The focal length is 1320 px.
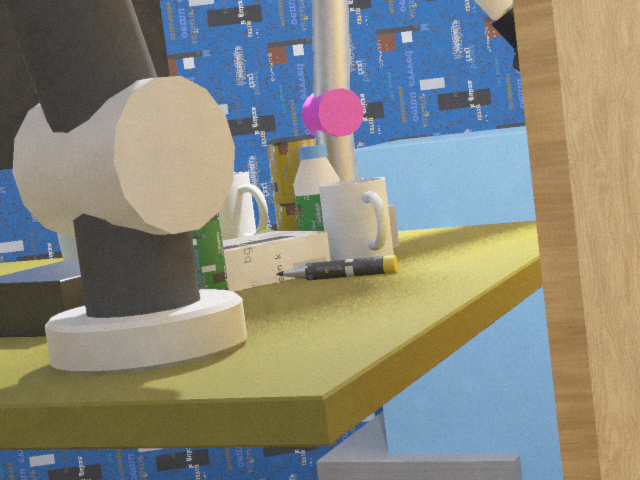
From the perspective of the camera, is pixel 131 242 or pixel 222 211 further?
pixel 222 211

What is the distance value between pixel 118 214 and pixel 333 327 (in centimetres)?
18.7

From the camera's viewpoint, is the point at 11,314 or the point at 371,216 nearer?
the point at 11,314

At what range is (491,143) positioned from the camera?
2877 mm

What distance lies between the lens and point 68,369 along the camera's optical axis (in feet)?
2.996

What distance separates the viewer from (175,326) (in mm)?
897

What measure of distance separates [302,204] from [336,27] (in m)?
0.228

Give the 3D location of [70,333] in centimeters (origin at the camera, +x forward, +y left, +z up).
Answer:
(90.6, 17.1, -6.4)

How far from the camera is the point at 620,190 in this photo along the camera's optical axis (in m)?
0.795

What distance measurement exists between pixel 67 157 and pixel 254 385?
221 mm

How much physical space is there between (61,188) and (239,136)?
2.909 metres

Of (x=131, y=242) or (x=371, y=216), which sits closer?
(x=131, y=242)

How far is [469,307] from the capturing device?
40.26 inches

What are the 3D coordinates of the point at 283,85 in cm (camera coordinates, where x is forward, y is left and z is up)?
(381.1, 10.5, 44.5)

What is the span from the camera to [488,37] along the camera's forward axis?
3835mm

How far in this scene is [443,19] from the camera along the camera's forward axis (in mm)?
3822

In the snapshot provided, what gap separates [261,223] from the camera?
59.31 inches
